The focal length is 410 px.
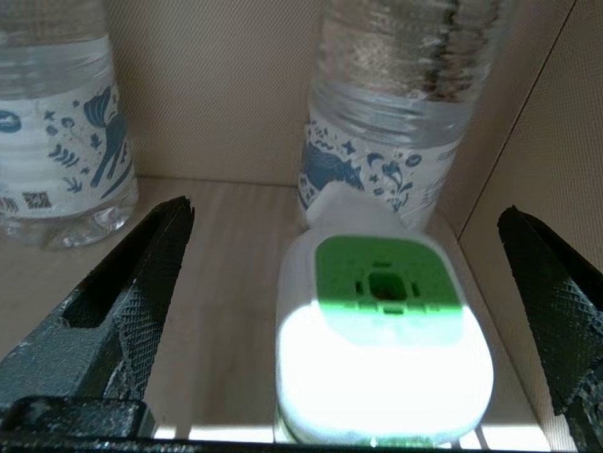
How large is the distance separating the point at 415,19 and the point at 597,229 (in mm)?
95

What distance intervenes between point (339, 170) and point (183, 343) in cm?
10.0

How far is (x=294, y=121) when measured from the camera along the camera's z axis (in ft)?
0.710

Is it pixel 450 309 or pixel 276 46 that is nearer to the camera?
pixel 450 309

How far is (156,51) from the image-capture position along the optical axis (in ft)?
0.623

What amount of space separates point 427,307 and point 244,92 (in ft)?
0.502

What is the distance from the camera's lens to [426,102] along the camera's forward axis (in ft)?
0.459

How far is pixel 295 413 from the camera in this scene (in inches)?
3.16

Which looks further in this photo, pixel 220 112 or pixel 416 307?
pixel 220 112

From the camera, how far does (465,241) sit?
0.226m

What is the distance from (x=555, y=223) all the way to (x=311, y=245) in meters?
0.112

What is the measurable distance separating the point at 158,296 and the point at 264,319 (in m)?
0.100

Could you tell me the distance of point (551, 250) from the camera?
0.298ft

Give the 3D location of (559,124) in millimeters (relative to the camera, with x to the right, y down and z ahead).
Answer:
(105, -41, 160)

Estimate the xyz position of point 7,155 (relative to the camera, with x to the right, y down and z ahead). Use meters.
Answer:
(-0.112, -0.027, 0.155)

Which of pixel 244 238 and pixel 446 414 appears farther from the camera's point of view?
pixel 244 238

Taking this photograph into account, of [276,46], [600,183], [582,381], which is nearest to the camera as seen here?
[582,381]

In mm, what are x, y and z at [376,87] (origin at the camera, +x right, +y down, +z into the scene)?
(26, -48, 138)

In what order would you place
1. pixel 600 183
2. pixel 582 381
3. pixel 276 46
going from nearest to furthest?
pixel 582 381
pixel 600 183
pixel 276 46

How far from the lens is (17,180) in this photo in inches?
6.43

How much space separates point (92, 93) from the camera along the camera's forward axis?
16.0 cm

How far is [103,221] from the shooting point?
197mm

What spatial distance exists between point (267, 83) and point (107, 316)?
15.5cm
